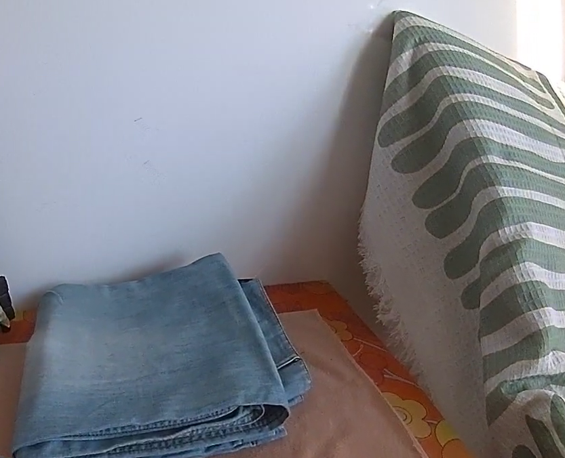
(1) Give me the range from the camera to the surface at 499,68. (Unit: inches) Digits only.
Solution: 21.7
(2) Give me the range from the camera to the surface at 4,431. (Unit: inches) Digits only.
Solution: 11.0
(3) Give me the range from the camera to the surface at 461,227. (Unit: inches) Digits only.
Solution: 18.4
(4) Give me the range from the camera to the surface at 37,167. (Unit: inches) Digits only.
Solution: 17.0
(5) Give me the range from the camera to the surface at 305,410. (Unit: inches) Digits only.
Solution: 14.4
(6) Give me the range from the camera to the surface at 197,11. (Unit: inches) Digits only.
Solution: 18.2
